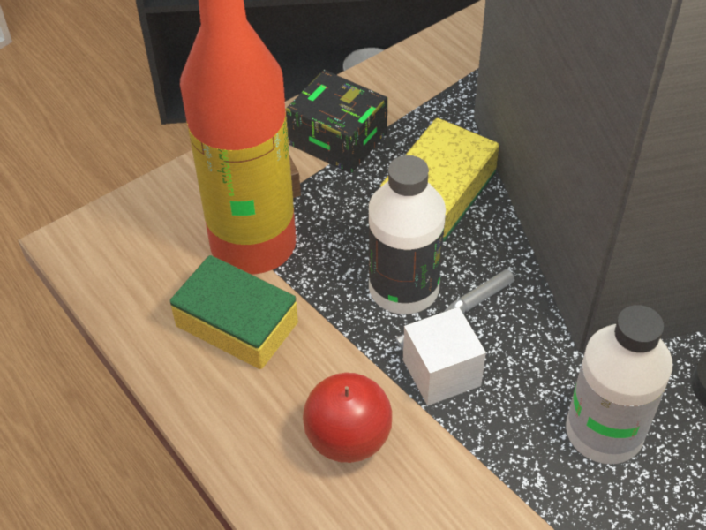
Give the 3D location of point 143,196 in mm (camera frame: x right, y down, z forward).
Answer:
(-191, -62, 979)

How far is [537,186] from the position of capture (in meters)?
0.89

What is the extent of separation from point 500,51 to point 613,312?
247 millimetres

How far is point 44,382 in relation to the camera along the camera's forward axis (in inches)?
72.08

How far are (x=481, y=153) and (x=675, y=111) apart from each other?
304 mm

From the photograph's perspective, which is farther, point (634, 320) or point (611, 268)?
point (611, 268)

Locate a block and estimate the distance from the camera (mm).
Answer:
[443,356], 810 mm

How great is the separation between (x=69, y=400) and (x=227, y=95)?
1.16 m

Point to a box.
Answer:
(337, 121)

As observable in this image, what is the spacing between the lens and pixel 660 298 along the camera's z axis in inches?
32.41

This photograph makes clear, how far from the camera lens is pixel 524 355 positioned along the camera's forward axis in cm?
86.5

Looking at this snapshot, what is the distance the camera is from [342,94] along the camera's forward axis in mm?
989

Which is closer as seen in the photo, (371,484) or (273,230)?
(371,484)

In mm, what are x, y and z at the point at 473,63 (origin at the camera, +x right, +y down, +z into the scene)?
(122, -204, 1087)

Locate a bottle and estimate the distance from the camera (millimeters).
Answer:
[406,238], 817 millimeters

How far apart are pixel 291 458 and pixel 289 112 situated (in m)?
0.33

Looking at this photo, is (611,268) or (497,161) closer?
(611,268)

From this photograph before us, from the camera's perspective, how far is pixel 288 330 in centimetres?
87.4

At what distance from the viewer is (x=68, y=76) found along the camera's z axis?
231.8 cm

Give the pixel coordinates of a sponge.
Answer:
(235, 311)

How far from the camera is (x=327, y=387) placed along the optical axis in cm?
78.1
